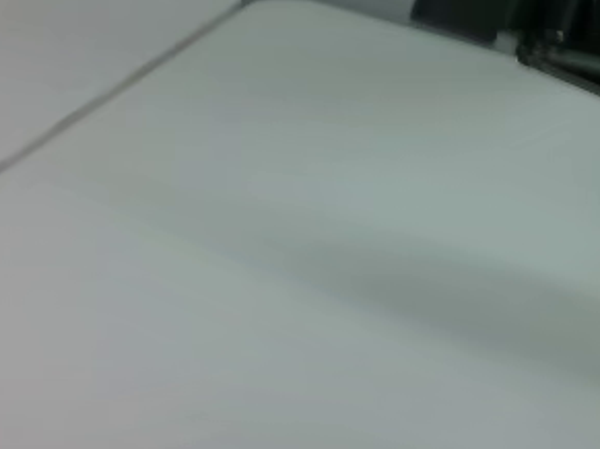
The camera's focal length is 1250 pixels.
Tell me if the surface at column 572, row 377 is nearer to the camera than 60 cm. (yes/no) Yes
I want to know how far the white table seen at column 335, row 402 is from the camera. Measure in centimetres. A rough figure will do. Just the number. 40
When you look at this picture and think about how far things are from the camera, which would you say is nearer, the surface at column 537, row 289 or the surface at column 584, row 178? surface at column 537, row 289
Camera-to-surface at column 365, row 204 range, in centimetres? A rough figure will do. Just the number. 50
Give me the range from the camera to the surface at column 178, row 338. Measure in centimetres. A rough figure will do. Just the number. 42
i need the depth for the surface at column 279, row 134
Measure in centimetres. A rough figure will do. Just the number. 54
What depth would a depth sensor at the camera report for the surface at column 71, row 361, in centimetres? A rough figure will do. Just the number. 41
Length of the straight line joining the surface at column 572, row 377 and the white table seen at column 335, row 402, in centimetres? A rough figure will do. Just the number. 8
